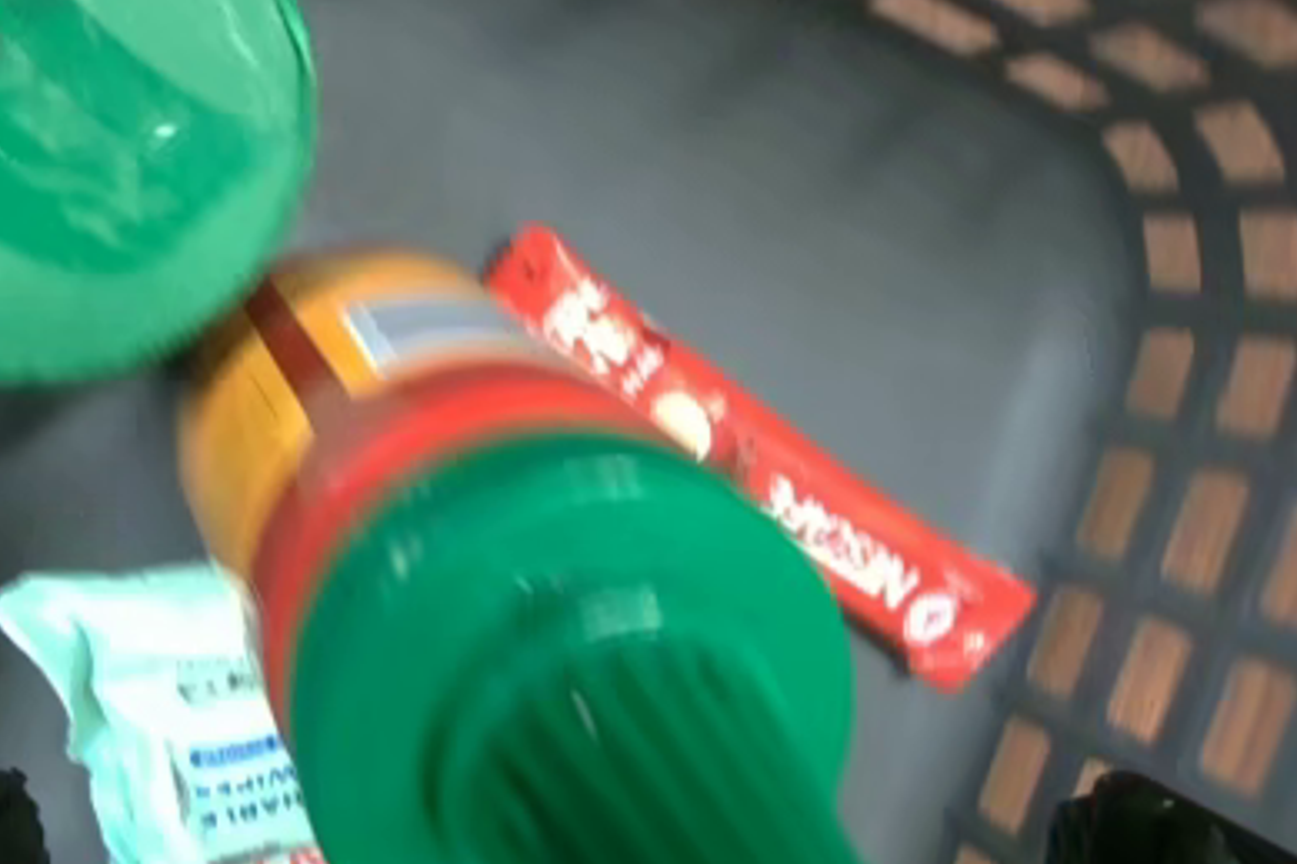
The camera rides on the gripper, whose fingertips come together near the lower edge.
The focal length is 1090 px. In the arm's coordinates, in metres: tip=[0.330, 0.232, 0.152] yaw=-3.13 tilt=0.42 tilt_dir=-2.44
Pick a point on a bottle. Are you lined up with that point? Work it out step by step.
Bottle: pixel (558, 662)
Going straight down, the gripper lands at: (555, 832)
Offset right in the image ~ -0.001 m
Offset up in the image ~ 0.017 m
Image right, in the arm's axes = (cos(yaw), sin(yaw)) = (cos(-3.13), sin(-3.13)) = (-1.000, -0.012)
Image up, in the arm's axes = (-sin(yaw), cos(yaw)) = (0.012, -1.000)
Move = offset right * image right + offset up * image up = -0.001 * (-1.000, -0.012) + 0.017 * (0.012, -1.000) = (0.001, -0.017) m
New position = tip + move = (0.330, 0.232) + (0.001, -0.017) = (0.331, 0.215) m
Length of the move = sqrt(0.001**2 + (-0.017)**2) = 0.017 m
Lined up (within 0.02 m)? 0.017 < 0.02, so yes
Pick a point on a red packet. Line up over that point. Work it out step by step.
Red packet: pixel (938, 598)
Going straight down, the gripper lands at: (555, 832)
Offset right in the image ~ 0.137 m
Offset up in the image ~ -0.031 m (measured parallel to the ground, though from here the point appears above the landing spot)
Image right, in the arm's axes = (cos(yaw), sin(yaw)) = (cos(-3.13), sin(-3.13)) = (-1.000, -0.012)
Image up, in the arm's axes = (-sin(yaw), cos(yaw)) = (0.012, -1.000)
Move = offset right * image right + offset up * image up = 0.137 * (-1.000, -0.012) + (-0.031) * (0.012, -1.000) = (-0.137, 0.029) m
New position = tip + move = (0.330, 0.232) + (-0.137, 0.029) = (0.193, 0.261) m
Length of the move = sqrt((-0.137)**2 + 0.029**2) = 0.140 m
Lined up to begin with (within 0.02 m)? 0.140 >= 0.02, so no
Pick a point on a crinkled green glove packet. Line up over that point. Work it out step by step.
Crinkled green glove packet: pixel (138, 642)
Going straight down, the gripper lands at: (555, 832)
Offset right in the image ~ -0.039 m
Offset up in the image ~ -0.019 m (measured parallel to the ground, though from here the point appears above the landing spot)
Image right, in the arm's axes = (cos(yaw), sin(yaw)) = (cos(-3.13), sin(-3.13)) = (-1.000, -0.012)
Image up, in the arm's axes = (-sin(yaw), cos(yaw)) = (0.012, -1.000)
Move = offset right * image right + offset up * image up = -0.039 * (-1.000, -0.012) + (-0.019) * (0.012, -1.000) = (0.039, 0.019) m
New position = tip + move = (0.330, 0.232) + (0.039, 0.019) = (0.369, 0.251) m
Length of the move = sqrt(0.039**2 + 0.019**2) = 0.043 m
Lined up to begin with (within 0.02 m)? 0.043 >= 0.02, so no
